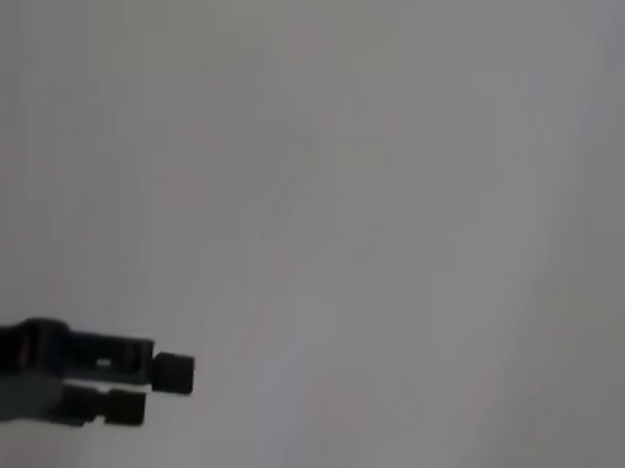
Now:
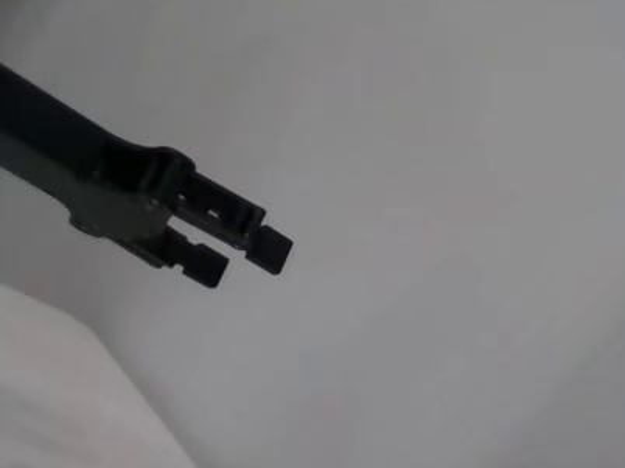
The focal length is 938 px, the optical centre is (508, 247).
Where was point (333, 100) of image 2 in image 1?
[202, 197]
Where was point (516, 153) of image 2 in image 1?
[387, 188]
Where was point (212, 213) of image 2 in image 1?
[101, 362]
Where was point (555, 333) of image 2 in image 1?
[481, 346]
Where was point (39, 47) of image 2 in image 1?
out of view
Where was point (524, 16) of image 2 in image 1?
[349, 55]
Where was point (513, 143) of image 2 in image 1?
[381, 180]
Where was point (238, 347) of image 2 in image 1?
[198, 466]
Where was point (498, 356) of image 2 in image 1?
[437, 387]
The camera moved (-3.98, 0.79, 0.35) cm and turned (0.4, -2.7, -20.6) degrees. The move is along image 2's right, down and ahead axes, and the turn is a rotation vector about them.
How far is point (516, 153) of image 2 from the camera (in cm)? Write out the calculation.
Match in image 1: (387, 188)
Lens distortion: small
Without the rotation = (387, 188) rotated by (-0.4, 2.7, 20.6) degrees = (458, 164)
Shift in x = 458 - 516 = -58 px
Pixels from centre = 458 - 508 = -50 px
Depth = (focal length * move right - pixels from centre * move ahead) / shift = (938 * (-3.98) - (-50) * 0.35) / (-58) = (-3733.24 - (-17.5)) / (-58) = -3715.74 / (-58) = 64.1 cm
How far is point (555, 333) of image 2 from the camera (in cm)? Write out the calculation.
Match in image 1: (481, 346)
Lens distortion: small
Without the rotation = (481, 346) rotated by (-0.4, 2.7, 20.6) degrees = (490, 344)
Shift in x = 490 - 555 = -65 px
Pixels from centre = 490 - 508 = -18 px
Depth = (focal length * move right - pixels from centre * move ahead) / shift = (938 * (-3.98) - (-18) * 0.35) / (-65) = (-3733.24 - (-6.3)) / (-65) = -3726.94 / (-65) = 57.3 cm
